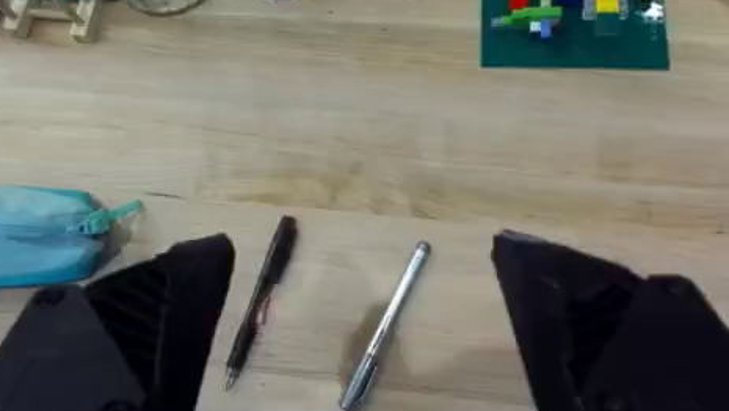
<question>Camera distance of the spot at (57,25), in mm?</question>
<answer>556 millimeters</answer>
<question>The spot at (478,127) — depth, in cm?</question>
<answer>49.2 centimeters</answer>
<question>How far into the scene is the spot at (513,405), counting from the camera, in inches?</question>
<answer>16.7 inches</answer>
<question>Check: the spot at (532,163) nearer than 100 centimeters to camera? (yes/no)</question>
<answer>Yes</answer>
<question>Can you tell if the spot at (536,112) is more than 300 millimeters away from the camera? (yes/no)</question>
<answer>Yes</answer>
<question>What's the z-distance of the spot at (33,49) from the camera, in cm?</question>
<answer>55.0 centimeters</answer>
